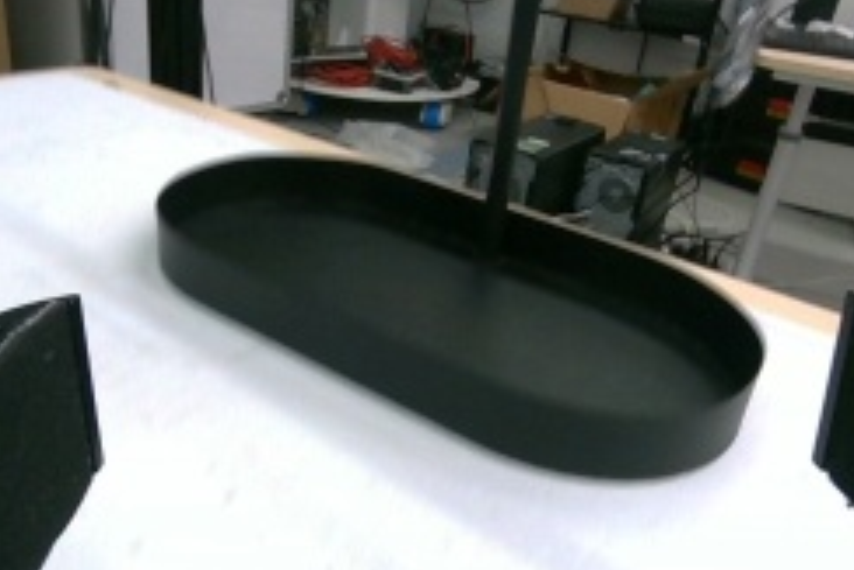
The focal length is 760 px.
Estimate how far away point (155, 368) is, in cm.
30.1
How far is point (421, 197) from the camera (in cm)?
44.0
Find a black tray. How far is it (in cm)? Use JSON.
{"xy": [540, 337], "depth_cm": 34.6}
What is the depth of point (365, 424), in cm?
28.0
